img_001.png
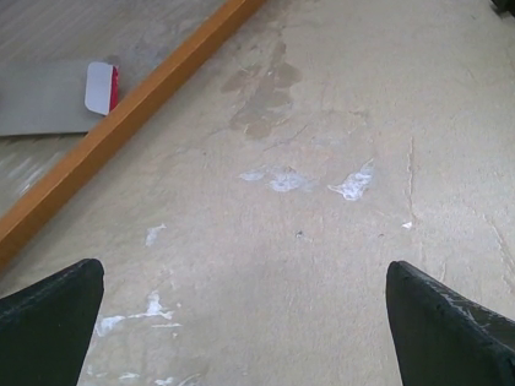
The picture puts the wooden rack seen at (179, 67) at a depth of 0.262 m.
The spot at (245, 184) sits 0.256 m from the camera.
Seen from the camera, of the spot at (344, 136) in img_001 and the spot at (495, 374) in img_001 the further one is the spot at (344, 136) in img_001.
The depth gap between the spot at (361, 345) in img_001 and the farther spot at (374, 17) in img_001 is 0.094 m.
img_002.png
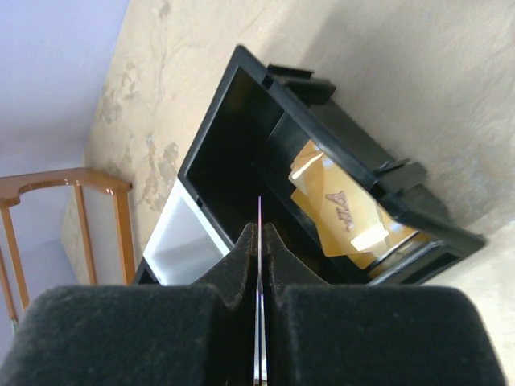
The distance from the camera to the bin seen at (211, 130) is 0.230 m.
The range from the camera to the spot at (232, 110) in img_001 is 0.279 m.
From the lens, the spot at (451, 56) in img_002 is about 0.188 m away.
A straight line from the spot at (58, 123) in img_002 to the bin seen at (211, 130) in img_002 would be 0.411 m long.
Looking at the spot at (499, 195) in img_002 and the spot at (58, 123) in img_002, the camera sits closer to the spot at (499, 195) in img_002.
